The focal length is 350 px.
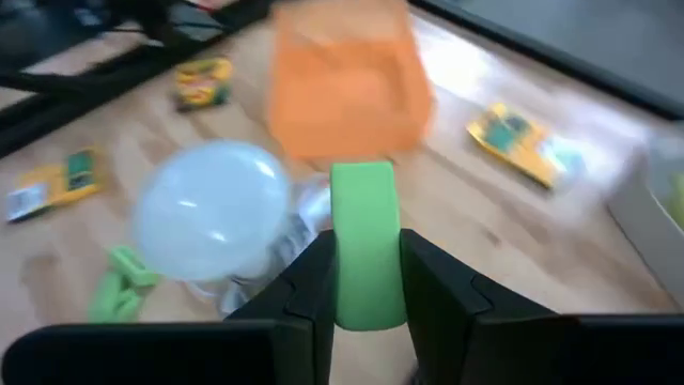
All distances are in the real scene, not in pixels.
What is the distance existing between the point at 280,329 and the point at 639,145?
51.3cm

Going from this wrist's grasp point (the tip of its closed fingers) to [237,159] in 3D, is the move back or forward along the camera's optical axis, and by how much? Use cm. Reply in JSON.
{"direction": "forward", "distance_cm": 10.8}

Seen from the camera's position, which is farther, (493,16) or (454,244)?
(493,16)

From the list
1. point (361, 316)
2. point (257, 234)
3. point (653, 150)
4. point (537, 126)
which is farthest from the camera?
point (537, 126)

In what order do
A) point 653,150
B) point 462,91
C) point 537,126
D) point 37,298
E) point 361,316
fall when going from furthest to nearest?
1. point 462,91
2. point 537,126
3. point 37,298
4. point 653,150
5. point 361,316

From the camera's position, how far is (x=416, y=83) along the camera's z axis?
439 millimetres

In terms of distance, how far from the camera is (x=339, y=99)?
1.584 feet

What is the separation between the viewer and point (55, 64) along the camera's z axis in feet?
1.90

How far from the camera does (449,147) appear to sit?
42.3 cm

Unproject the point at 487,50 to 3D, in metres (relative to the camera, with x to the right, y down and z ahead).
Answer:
(0.221, -0.206, 0.518)

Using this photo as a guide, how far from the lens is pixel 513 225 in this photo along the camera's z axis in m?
0.36

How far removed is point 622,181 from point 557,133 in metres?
0.10

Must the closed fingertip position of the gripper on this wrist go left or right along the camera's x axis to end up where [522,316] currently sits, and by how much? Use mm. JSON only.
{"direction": "right", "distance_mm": 20}

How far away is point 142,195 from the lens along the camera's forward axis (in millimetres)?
206

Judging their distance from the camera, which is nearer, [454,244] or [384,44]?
[454,244]

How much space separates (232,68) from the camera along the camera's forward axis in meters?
0.54

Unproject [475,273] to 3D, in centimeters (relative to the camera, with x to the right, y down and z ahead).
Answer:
(2.9, 1.8, 7.6)

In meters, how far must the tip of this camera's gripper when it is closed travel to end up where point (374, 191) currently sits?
0.02

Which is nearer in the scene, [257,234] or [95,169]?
[257,234]

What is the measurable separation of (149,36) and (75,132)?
0.18 metres

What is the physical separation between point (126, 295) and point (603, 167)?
52.3 cm

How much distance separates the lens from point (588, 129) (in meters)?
0.42

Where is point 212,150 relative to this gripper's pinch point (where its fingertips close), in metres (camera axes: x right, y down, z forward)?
(-0.091, -0.043, 0.110)

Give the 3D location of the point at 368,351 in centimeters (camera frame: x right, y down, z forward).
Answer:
(2.5, 14.2, 30.3)

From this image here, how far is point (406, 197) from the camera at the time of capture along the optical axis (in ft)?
1.27

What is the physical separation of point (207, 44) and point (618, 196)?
59.3cm

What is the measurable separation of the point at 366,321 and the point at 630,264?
35.7 cm
